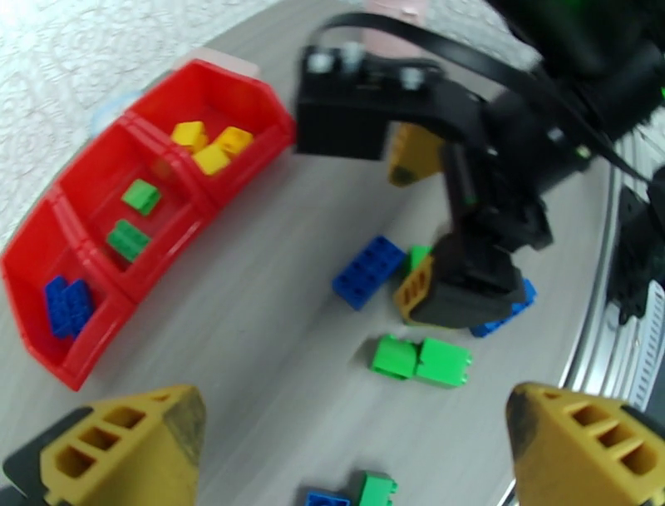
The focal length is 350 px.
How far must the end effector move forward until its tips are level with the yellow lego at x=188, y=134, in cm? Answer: roughly 31.2 cm
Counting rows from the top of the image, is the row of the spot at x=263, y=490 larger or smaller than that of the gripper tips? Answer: larger
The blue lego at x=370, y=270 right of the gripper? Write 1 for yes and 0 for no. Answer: 1
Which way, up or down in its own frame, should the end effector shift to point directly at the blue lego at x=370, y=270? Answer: down
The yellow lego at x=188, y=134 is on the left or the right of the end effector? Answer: left
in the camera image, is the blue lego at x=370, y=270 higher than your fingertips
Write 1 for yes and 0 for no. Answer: 1
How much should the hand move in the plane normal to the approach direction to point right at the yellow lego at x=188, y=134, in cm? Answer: left: 18.5 cm, up: 3.3 cm
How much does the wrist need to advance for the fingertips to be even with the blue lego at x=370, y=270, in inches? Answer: roughly 7.7 in
